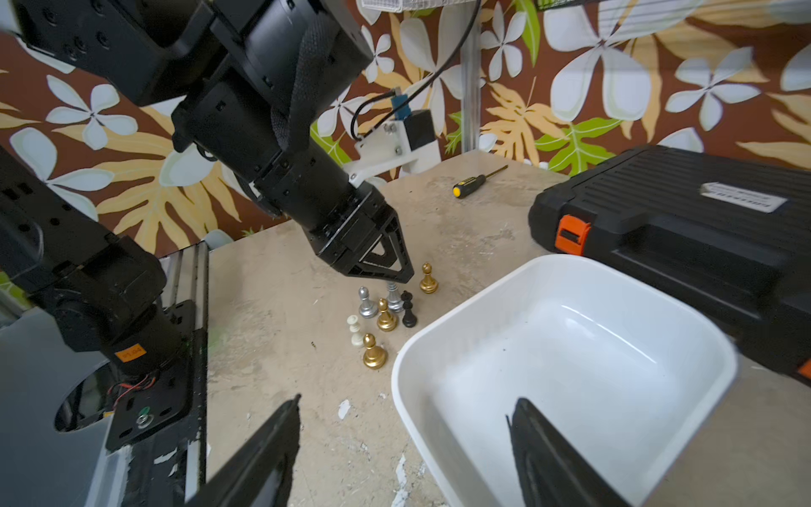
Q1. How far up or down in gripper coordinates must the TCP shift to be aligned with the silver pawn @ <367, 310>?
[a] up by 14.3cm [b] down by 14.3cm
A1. b

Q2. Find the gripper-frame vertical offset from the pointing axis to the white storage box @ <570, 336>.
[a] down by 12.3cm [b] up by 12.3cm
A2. a

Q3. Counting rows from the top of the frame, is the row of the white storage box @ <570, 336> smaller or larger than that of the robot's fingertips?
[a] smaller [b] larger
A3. a

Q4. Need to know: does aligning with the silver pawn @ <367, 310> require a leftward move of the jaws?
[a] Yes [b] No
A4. a

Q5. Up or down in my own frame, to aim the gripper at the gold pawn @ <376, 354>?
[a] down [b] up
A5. a

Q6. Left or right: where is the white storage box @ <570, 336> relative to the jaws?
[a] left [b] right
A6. b

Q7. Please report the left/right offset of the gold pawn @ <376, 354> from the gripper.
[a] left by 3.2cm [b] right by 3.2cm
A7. a

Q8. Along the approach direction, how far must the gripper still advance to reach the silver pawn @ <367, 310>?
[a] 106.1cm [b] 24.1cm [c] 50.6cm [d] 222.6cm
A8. b

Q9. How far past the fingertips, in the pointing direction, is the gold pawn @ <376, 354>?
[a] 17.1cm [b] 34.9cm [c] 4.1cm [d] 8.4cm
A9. a

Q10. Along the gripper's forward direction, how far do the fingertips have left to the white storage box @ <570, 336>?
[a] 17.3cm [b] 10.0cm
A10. a

